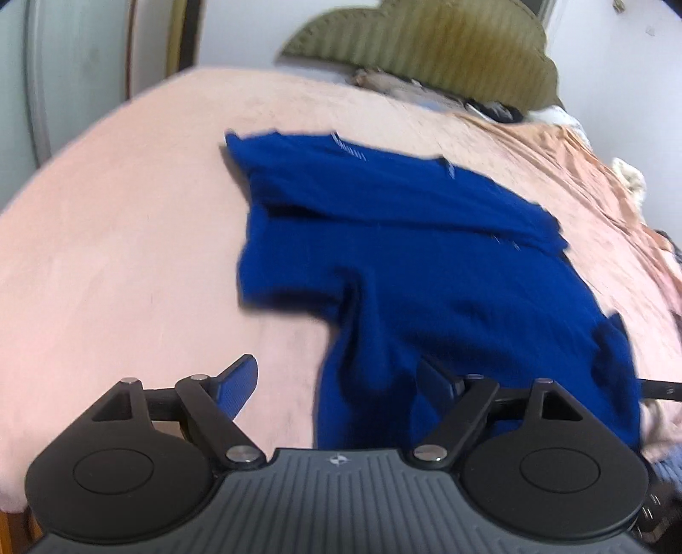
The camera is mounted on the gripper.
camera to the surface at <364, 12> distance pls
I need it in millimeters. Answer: About 1076 mm.
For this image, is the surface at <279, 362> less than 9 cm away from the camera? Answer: No.
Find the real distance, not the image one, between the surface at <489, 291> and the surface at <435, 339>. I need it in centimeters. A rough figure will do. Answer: About 9 cm.
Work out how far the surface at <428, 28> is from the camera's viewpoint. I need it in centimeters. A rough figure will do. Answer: About 116 cm.
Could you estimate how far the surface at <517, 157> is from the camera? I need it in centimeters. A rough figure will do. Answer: About 67 cm.
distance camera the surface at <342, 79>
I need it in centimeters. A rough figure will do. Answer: About 135 cm.
